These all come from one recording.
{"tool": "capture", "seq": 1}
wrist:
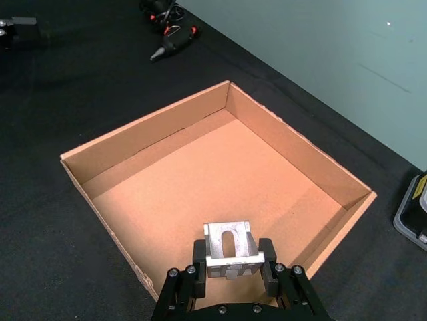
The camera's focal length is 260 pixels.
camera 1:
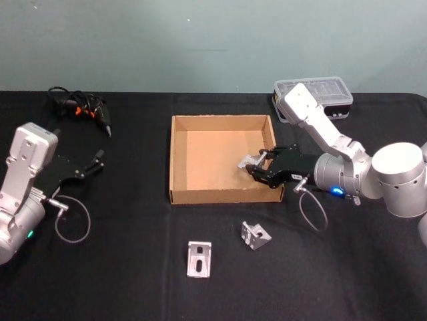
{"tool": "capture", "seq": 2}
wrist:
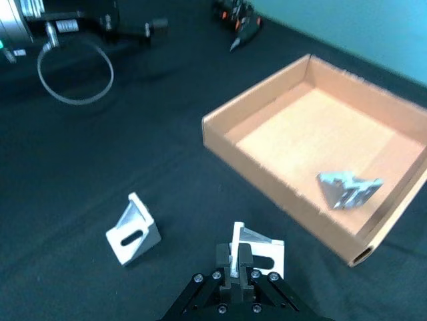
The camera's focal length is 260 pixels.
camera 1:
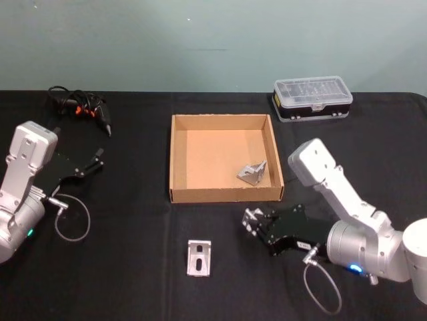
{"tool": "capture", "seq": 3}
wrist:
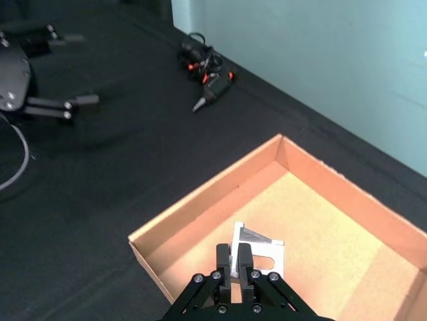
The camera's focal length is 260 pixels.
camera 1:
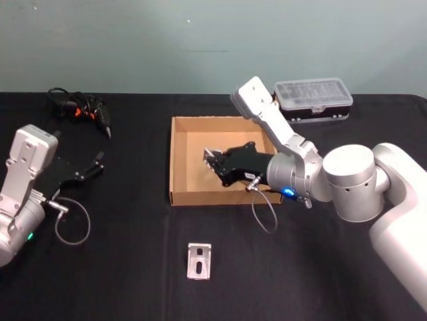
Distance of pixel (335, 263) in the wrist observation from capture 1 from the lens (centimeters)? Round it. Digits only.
24

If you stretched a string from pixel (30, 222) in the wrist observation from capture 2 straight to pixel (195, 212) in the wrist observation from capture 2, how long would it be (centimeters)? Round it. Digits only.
16

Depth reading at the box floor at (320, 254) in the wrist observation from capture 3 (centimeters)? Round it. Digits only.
25

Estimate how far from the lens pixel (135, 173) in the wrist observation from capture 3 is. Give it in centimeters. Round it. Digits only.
31

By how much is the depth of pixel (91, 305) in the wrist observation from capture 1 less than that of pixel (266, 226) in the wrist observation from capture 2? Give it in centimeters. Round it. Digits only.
6

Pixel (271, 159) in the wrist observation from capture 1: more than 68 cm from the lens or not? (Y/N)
N

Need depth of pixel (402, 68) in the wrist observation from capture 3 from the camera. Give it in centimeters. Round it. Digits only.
53

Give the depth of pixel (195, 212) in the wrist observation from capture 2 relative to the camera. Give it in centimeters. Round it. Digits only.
26

